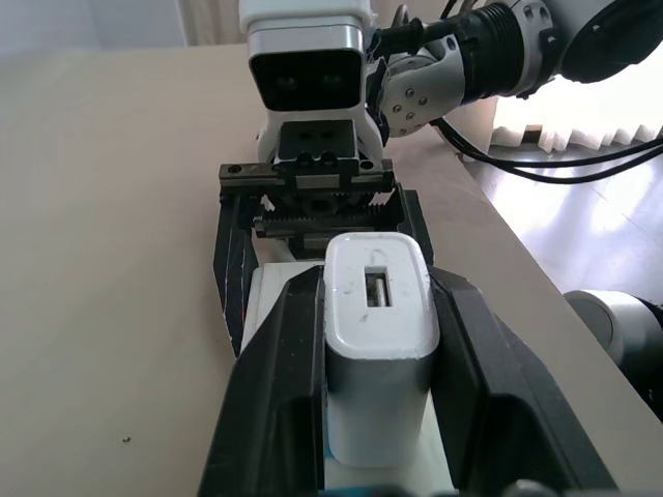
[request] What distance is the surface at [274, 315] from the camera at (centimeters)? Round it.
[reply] 8
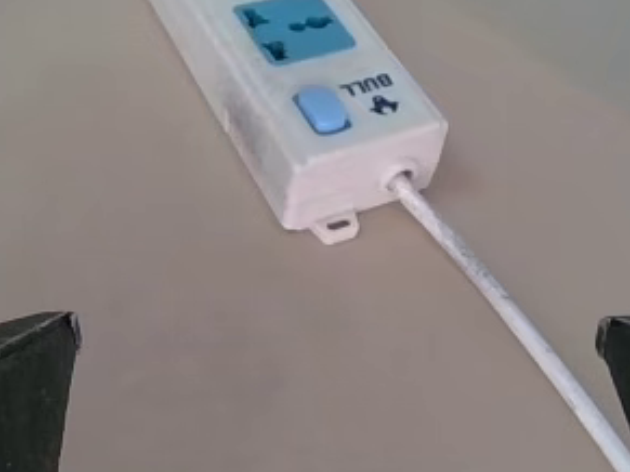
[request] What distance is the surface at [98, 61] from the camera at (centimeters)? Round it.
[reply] 32
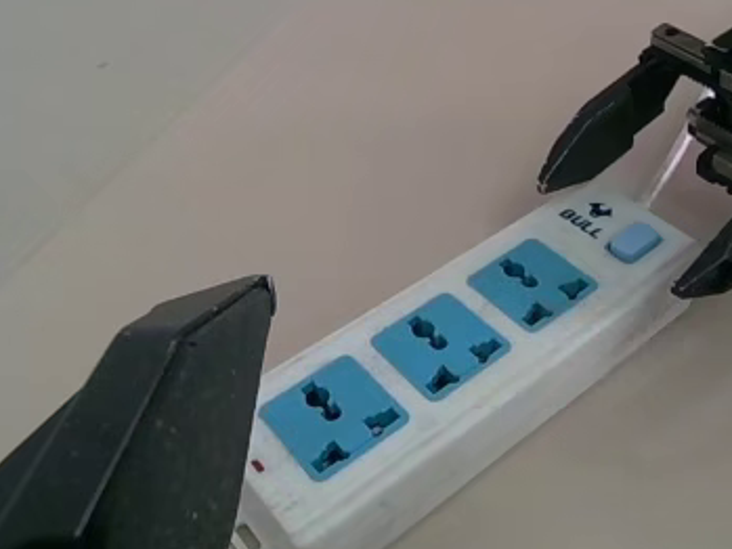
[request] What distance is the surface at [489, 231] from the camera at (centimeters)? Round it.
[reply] 36
